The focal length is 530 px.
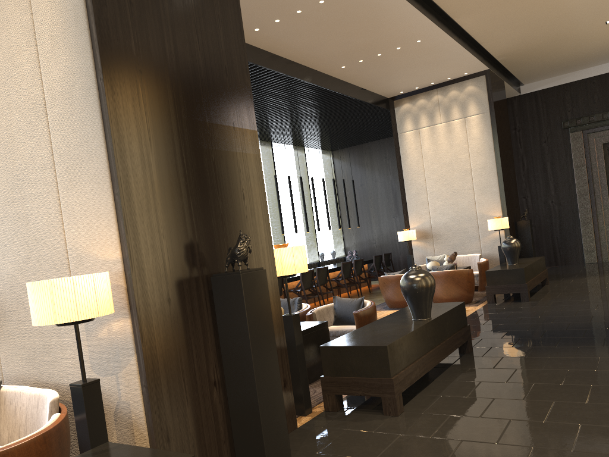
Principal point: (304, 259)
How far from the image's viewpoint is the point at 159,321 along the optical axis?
2.88 m

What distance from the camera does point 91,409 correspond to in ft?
8.45

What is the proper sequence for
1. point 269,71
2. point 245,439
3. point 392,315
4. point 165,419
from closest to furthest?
1. point 165,419
2. point 245,439
3. point 392,315
4. point 269,71

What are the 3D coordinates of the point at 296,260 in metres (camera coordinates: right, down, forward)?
(-0.06, 0.01, 3.96)

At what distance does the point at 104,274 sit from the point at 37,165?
1.06 m

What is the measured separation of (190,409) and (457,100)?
9287 millimetres

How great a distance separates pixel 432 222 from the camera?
11037 mm

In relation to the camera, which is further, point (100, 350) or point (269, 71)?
point (269, 71)

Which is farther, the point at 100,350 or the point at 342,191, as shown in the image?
the point at 342,191

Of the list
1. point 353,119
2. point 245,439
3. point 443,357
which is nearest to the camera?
point 245,439

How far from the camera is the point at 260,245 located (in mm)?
3681

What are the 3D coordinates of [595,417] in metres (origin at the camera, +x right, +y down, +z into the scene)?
(1.82, 0.99, 3.30)

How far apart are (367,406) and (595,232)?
10.2 m

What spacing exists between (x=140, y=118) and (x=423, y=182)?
29.1 ft

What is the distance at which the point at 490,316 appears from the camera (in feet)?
23.7

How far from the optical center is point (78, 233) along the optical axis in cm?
300

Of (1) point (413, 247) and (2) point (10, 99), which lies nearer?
(2) point (10, 99)

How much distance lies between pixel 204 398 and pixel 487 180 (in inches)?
343

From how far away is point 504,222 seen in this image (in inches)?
389

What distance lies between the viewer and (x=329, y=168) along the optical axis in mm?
15477

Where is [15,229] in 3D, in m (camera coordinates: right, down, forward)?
(-1.85, -0.19, 3.36)

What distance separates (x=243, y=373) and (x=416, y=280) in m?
2.04

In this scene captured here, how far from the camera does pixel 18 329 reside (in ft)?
11.4
